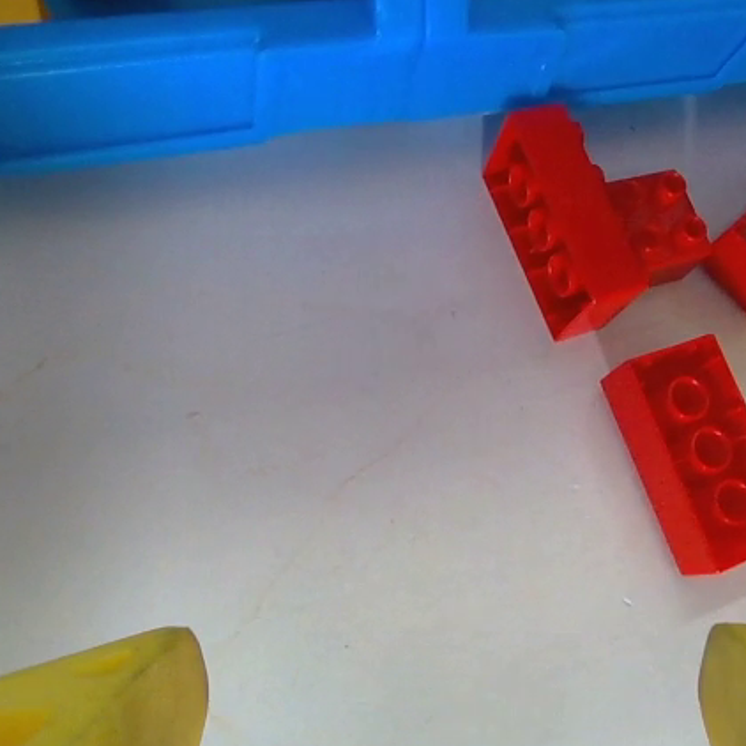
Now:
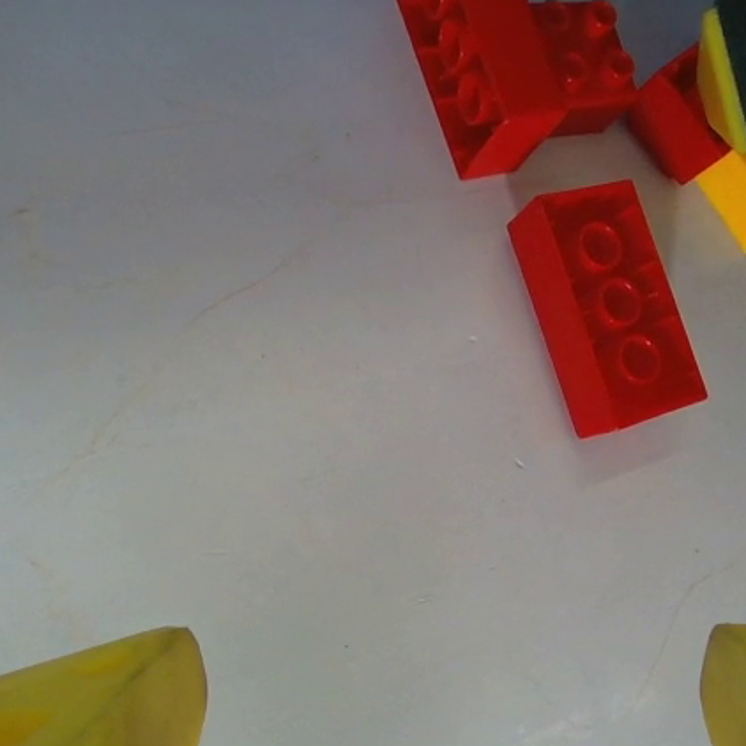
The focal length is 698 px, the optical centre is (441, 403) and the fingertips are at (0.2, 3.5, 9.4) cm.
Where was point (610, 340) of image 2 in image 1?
[704, 486]
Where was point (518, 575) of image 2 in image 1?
[634, 709]
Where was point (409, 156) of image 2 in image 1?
[507, 325]
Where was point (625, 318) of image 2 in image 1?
[717, 464]
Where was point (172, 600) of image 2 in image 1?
out of view
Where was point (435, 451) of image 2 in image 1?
[549, 595]
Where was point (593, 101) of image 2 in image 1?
[670, 262]
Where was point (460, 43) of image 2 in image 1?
[547, 228]
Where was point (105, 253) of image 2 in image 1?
[259, 442]
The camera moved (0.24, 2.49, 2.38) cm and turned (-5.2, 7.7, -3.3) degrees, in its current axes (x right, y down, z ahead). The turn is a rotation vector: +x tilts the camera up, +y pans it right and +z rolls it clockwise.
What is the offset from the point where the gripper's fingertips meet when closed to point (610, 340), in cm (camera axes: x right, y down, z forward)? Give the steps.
Match in image 1: (704, 486)
Lens distortion: small
Corrected for the turn = (704, 486) rotated by (5.2, -7.7, 3.3) degrees = (597, 432)
Shift in y = 432 - 340 = 92 px
Pixels from centre = 432 - 403 = 29 px
Depth = (focal length × move down - pixels from centre × move ahead) / shift = (698 × 2.49 - 29 × 2.38) / 92 = (1738.02 - 69.02) / 92 = 1669 / 92 = 18.1 cm
Right of the camera = (x - centre x) × depth / focal length = (610 - 441) × 18.1 / 698 = 4.4 cm
Down from the camera = (y - centre y) × depth / focal length = (340 - 403) × 18.1 / 698 = -1.6 cm
Offset = (right, down, depth) - fingertips = (4.4, -1.6, 18.1) - (0.2, 3.5, 9.4) = (4.2, -5.1, 8.7) cm
Is that point where the fingertips would close? no
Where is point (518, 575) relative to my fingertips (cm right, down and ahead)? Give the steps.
Match in image 1: (634, 709)
Lens distortion: small
Corrected for the turn = (634, 709) rotated by (5.2, -7.7, 3.3) degrees = (516, 637)
Shift in y = 637 - 575 = 62 px
Pixels from centre = 637 - 403 = 234 px
Depth = (focal length × move down - pixels from centre × move ahead) / shift = (698 × 2.49 - 234 × 2.38) / 62 = (1738.02 - 556.92) / 62 = 1181.1 / 62 = 19.0 cm
Right of the camera = (x - centre x) × depth / focal length = (518 - 441) × 19.0 / 698 = 2.1 cm
Down from the camera = (y - centre y) × depth / focal length = (575 - 403) × 19.0 / 698 = 4.7 cm
Offset = (right, down, depth) - fingertips = (2.1, 4.7, 19.0) - (0.2, 3.5, 9.4) = (1.9, 1.2, 9.6) cm
Is that point where the fingertips would close? no
